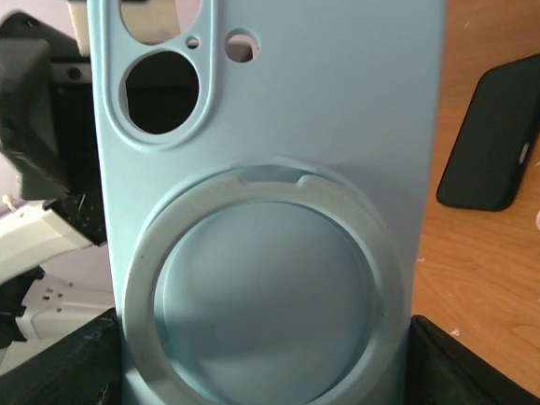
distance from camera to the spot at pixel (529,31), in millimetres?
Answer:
364
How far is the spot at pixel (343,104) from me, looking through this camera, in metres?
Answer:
0.080
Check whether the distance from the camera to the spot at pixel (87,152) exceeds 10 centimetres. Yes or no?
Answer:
yes
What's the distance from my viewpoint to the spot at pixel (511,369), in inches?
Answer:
10.2
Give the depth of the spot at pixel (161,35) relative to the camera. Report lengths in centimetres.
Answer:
17.4
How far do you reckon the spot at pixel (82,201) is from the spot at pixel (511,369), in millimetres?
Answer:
338
